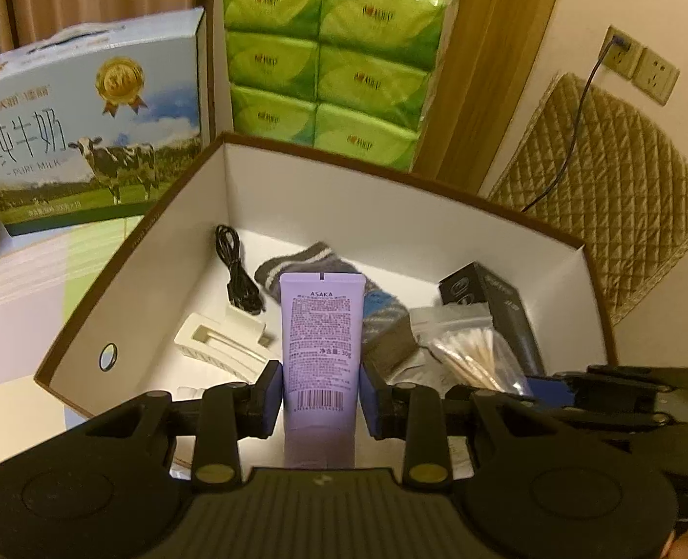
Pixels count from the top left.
I need to know which is nearer the camera, the spot at (42, 246) or the spot at (623, 289).
I'd say the spot at (42, 246).
Please tell me whether the spot at (369, 454) or the spot at (311, 446) is farther from the camera.
The spot at (369, 454) is further away.
In this picture, how far from the camera is the spot at (441, 504)? Round it.
2 inches.
How far does the camera sit from the spot at (389, 220)? Round it.
Around 12 inches.
